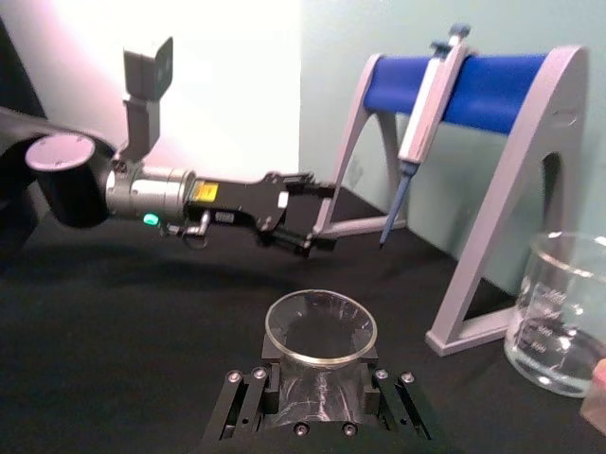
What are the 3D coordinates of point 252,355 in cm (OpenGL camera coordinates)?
(-4.6, -12.1, -35.1)

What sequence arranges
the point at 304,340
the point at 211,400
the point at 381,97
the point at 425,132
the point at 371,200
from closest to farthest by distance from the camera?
1. the point at 304,340
2. the point at 211,400
3. the point at 425,132
4. the point at 381,97
5. the point at 371,200

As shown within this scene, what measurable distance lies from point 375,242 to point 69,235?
0.485 metres

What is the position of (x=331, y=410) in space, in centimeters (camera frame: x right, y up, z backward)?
(1.2, -6.9, -14.0)

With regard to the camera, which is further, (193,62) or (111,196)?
(193,62)

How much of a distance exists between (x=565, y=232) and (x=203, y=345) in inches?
14.40

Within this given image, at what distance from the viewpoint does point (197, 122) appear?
1024 mm

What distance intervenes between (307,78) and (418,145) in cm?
69.3

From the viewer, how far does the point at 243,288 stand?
458mm

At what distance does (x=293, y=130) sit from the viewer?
1.106 meters

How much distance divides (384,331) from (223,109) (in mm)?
829

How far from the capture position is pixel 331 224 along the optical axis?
0.615m

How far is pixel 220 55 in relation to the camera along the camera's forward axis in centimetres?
96.9

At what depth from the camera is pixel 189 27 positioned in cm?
92.4

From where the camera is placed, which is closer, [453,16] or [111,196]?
[111,196]

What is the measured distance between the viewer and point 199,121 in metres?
1.025

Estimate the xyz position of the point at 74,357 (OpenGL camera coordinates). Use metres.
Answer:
(-0.210, -0.122, -0.343)

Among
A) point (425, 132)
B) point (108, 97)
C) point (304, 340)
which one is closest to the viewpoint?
point (304, 340)

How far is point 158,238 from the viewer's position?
0.583m

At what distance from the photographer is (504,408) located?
304mm

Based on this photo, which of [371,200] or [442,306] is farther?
[371,200]

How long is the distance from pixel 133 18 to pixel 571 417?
3.522 ft

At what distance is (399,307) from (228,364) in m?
0.203
